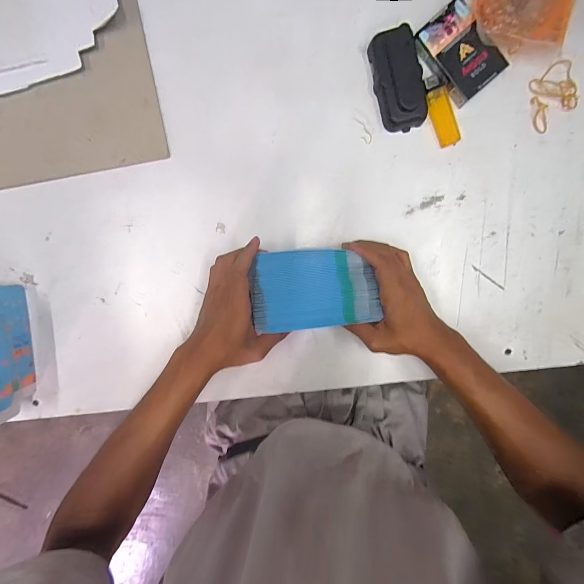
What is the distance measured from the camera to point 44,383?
15.97 inches

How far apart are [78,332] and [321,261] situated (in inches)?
13.57

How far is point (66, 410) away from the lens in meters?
0.406

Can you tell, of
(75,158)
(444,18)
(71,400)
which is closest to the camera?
(444,18)

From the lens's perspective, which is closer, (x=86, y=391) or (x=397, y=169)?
(x=397, y=169)

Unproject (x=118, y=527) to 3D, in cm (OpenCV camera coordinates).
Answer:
(-19.2, 26.0, 32.0)

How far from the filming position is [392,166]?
0.360 m

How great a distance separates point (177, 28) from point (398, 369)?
1.651 feet

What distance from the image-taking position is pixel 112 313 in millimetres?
391

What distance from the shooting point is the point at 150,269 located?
384 millimetres

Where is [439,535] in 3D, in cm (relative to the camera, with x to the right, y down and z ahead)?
(12.1, 20.0, 23.8)

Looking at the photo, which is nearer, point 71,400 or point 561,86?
point 561,86

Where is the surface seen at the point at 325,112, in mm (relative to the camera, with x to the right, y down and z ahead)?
(42, -221, 356)

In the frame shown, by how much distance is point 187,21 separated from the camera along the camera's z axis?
34.1 centimetres

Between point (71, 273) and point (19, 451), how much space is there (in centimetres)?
124.1

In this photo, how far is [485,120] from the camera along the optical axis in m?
0.350

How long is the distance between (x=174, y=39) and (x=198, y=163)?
0.141 meters

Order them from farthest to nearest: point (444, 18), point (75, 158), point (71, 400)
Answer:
point (71, 400) > point (75, 158) > point (444, 18)

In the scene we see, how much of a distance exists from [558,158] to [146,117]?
0.510m

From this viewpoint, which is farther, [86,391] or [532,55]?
[86,391]

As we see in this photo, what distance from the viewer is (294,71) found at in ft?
1.150

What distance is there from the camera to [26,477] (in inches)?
45.06

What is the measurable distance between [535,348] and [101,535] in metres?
0.555
